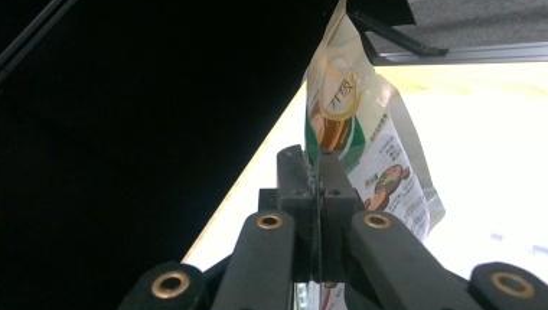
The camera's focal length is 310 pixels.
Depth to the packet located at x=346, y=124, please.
11.9 centimetres

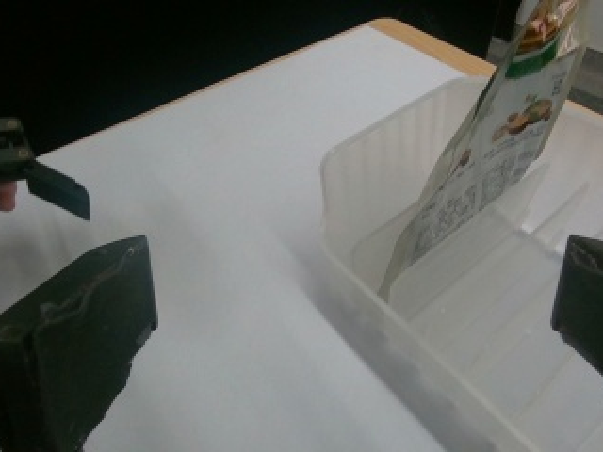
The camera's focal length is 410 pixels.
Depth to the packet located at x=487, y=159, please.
19.1 centimetres

